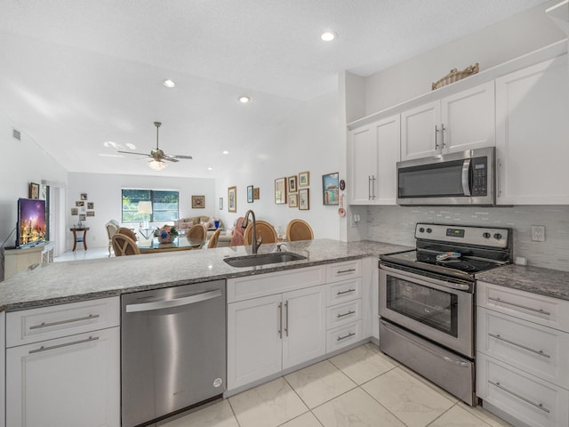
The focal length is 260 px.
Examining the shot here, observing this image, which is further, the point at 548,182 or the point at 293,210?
the point at 293,210

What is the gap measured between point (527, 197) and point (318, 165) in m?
2.97

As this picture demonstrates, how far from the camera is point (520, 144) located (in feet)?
5.62

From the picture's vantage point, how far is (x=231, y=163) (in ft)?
25.9

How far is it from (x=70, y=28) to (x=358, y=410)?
3859mm

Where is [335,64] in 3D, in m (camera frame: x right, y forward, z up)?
(0.57, 2.93, 1.65)

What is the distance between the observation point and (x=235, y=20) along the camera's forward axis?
2197 mm

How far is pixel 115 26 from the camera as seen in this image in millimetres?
2346

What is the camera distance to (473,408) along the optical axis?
5.53ft

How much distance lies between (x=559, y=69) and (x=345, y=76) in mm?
1912

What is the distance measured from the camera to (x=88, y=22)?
7.52ft

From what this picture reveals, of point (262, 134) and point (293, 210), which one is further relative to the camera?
point (262, 134)

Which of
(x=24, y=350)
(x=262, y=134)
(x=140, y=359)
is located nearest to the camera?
(x=24, y=350)

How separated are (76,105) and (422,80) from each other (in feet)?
16.5

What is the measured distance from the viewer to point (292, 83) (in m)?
3.54

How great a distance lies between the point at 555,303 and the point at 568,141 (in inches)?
36.5

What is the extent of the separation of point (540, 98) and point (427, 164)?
29.5 inches

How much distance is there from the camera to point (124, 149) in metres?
6.38

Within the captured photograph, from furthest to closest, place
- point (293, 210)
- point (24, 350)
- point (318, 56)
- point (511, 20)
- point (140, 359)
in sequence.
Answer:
point (293, 210), point (318, 56), point (511, 20), point (140, 359), point (24, 350)

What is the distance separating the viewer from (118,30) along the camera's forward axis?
2.41m

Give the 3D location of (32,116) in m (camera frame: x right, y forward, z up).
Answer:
(-4.38, 4.59, 1.68)

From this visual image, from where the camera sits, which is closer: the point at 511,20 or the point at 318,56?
the point at 511,20

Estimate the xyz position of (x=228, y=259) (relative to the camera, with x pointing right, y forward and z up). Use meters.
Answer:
(-0.47, 2.19, -0.38)
